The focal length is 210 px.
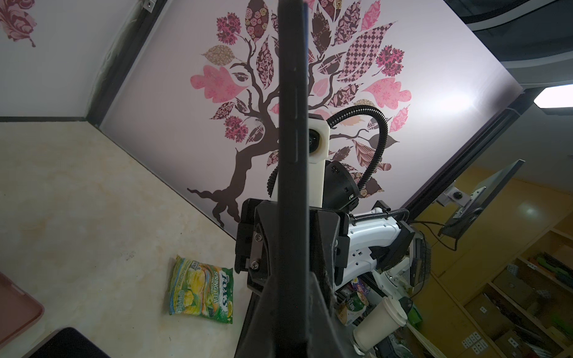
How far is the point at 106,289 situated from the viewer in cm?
37.7

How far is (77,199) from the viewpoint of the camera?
45.4cm

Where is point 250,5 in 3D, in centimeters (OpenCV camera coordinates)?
(-10.8, -49.5, 61.1)

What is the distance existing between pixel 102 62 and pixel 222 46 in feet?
1.229

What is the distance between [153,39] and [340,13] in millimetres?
593

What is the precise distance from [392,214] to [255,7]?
0.665 metres

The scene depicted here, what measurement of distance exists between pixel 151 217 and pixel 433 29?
94.3 cm

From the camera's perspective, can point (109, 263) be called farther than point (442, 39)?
No

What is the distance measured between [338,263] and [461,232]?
515mm

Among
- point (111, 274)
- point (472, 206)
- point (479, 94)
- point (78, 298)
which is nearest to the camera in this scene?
point (78, 298)

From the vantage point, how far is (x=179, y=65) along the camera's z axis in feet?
2.173

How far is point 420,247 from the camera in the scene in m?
0.778

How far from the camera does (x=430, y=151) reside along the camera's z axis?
26.85 inches

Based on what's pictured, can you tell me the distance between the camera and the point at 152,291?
0.427 m

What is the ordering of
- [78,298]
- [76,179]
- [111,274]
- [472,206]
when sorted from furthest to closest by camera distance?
[472,206] → [76,179] → [111,274] → [78,298]

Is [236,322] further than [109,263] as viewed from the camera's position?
Yes

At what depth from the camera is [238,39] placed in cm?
63.4

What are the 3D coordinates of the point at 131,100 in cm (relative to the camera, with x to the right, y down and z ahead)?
(-53.0, -25.0, 69.9)

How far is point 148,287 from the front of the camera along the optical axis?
16.82 inches

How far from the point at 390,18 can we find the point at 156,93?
775mm

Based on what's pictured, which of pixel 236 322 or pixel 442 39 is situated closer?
pixel 236 322

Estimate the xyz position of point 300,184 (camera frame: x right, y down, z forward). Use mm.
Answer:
(4, 1, 64)

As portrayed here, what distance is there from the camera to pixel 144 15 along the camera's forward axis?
614 mm
